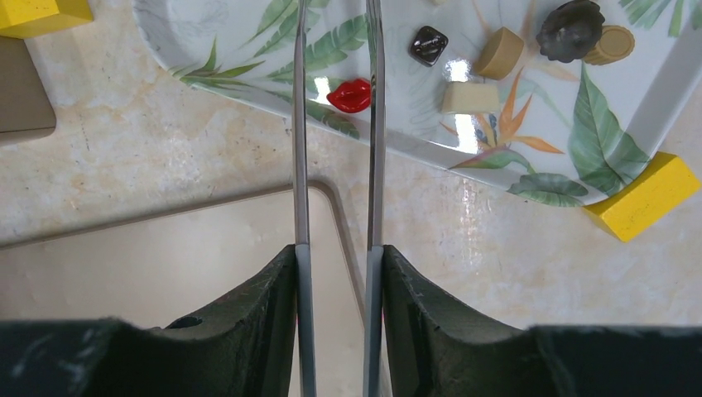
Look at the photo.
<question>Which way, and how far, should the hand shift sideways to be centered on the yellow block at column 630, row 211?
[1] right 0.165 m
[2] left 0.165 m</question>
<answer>1</answer>
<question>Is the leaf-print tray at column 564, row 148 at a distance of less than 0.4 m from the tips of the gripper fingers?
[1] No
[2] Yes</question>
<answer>2</answer>
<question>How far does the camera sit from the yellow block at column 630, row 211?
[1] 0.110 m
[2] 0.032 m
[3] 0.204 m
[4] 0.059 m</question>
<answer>3</answer>
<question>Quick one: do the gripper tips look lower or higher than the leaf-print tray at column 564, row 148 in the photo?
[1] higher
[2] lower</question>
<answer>2</answer>
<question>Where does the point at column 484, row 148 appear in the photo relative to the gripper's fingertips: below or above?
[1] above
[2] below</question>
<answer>1</answer>
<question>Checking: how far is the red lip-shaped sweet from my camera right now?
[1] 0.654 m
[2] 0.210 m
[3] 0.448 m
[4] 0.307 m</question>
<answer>2</answer>
